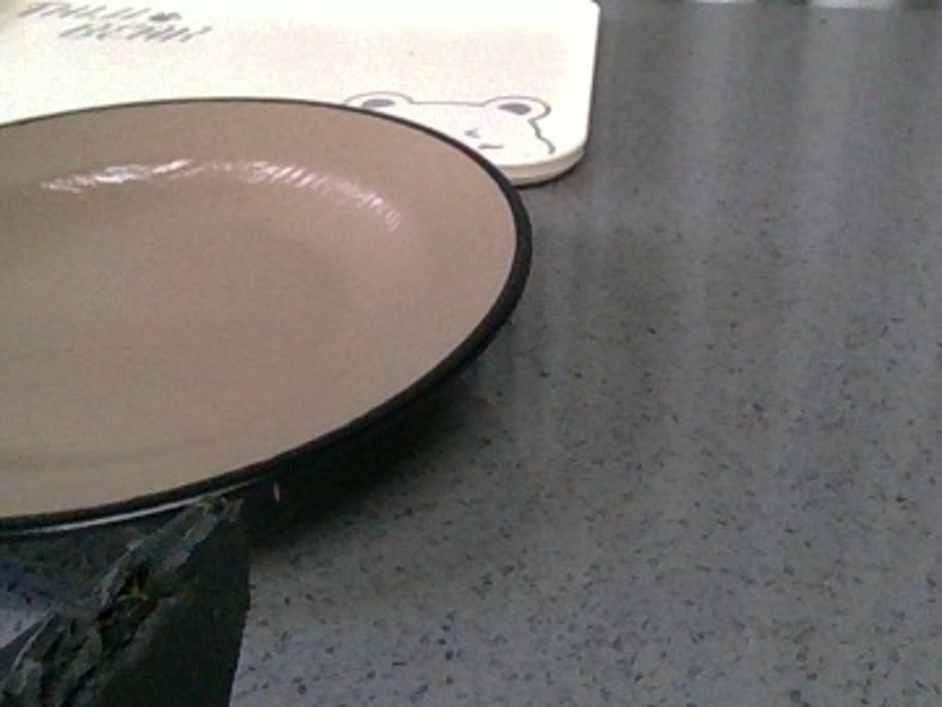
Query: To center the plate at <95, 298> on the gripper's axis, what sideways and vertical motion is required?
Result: 15.6 centimetres left, 9.4 centimetres down.
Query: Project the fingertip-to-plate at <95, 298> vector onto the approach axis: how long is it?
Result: 20.6 centimetres.
